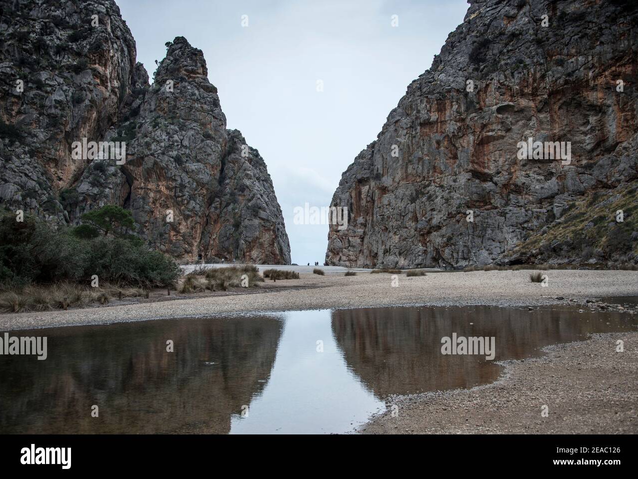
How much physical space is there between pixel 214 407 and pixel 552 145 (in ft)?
181

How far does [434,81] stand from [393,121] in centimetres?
978

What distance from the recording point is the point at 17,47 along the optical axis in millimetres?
62332

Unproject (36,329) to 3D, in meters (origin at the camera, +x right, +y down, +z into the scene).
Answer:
(-8.56, 2.71, 12.19)

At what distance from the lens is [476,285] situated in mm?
22436

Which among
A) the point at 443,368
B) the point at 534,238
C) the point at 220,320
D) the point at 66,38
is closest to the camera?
the point at 443,368

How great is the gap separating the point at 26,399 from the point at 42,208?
61.2 meters

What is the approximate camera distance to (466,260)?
5255cm

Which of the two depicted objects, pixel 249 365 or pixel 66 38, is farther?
pixel 66 38

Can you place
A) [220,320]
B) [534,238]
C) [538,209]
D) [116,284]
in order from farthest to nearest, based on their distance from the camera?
[538,209] > [534,238] > [116,284] > [220,320]

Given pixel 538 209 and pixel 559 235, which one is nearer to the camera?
pixel 559 235

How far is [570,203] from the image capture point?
4399 centimetres

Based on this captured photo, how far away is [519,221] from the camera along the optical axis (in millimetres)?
49003

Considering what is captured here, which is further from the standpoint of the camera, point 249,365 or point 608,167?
point 608,167

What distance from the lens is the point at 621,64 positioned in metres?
45.4

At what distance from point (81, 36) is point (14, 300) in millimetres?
73565

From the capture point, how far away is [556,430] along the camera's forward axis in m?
4.15

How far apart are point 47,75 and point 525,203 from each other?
243 ft

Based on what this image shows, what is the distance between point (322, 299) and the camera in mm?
19656

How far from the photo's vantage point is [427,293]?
20.2 m

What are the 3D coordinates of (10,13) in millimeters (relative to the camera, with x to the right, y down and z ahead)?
(-49159, -35981, 64092)

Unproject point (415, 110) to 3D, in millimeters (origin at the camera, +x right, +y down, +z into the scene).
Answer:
(15332, -20467, 63881)

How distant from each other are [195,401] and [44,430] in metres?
1.82
